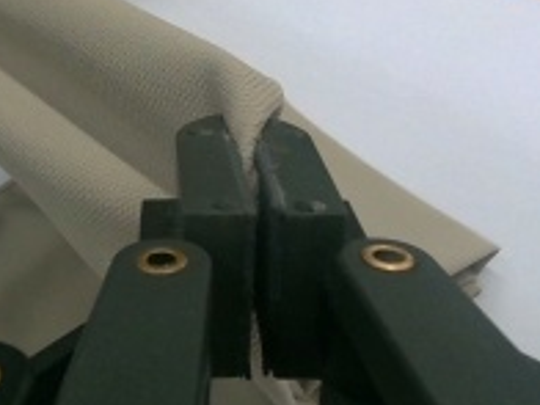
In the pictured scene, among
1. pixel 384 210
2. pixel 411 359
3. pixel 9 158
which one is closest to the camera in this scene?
pixel 411 359

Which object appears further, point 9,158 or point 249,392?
point 249,392

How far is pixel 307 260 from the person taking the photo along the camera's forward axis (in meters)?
0.08

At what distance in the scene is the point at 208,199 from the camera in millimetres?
84

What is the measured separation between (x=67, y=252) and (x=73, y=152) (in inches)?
3.88

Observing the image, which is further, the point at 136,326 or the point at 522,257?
the point at 522,257

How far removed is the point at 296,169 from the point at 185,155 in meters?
0.02

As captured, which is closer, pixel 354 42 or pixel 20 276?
pixel 20 276

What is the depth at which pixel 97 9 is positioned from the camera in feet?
0.43

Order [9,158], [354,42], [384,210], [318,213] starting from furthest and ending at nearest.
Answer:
[354,42]
[384,210]
[9,158]
[318,213]

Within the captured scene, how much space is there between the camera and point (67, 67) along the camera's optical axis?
13.3 cm

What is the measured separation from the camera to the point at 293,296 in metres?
0.08

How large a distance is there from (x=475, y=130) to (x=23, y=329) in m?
0.21

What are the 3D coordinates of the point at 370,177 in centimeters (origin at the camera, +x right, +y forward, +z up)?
(4.0, 25.0, 1.0)

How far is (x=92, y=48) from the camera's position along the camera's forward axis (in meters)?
0.13

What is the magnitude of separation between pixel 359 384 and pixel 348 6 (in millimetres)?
331

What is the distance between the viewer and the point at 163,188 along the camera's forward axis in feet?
0.42

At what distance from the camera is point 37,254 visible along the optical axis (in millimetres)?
217

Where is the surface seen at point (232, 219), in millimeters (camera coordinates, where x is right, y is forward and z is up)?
(-5, 81, -2)

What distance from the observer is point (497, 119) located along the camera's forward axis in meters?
0.30

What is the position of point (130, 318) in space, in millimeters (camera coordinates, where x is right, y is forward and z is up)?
(-15, 63, -12)

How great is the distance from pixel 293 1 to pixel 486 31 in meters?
0.11

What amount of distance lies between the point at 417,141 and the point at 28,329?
185mm
